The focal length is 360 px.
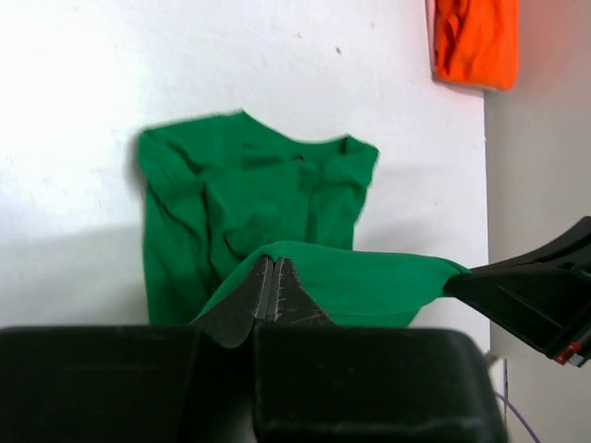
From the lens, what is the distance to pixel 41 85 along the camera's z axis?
0.203 metres

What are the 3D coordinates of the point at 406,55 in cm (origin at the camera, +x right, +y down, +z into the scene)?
(14.8, -21.2, 45.1)

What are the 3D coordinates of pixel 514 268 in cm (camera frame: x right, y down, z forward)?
(17.6, 3.4, 27.9)

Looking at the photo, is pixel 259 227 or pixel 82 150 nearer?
pixel 82 150

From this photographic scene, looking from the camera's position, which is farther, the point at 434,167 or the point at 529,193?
the point at 529,193

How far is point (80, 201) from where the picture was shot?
8.60 inches

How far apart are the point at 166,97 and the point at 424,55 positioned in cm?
37.5

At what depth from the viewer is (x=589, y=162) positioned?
542 millimetres

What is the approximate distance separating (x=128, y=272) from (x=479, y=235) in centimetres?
58.4

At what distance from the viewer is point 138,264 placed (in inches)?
9.55

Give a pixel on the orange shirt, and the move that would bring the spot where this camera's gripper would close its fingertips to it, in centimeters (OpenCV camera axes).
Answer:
(477,41), offset (26.8, -27.0, 34.7)

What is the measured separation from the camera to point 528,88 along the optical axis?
1.925ft

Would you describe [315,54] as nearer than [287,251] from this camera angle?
No

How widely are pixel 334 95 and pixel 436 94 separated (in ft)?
0.714

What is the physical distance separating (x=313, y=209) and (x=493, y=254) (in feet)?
1.608

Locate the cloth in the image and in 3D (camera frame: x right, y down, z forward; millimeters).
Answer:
[248, 198], at (-32, -21, 290)

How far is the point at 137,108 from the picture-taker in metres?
0.239

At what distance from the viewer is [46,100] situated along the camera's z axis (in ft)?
0.673

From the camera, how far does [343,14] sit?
14.62 inches
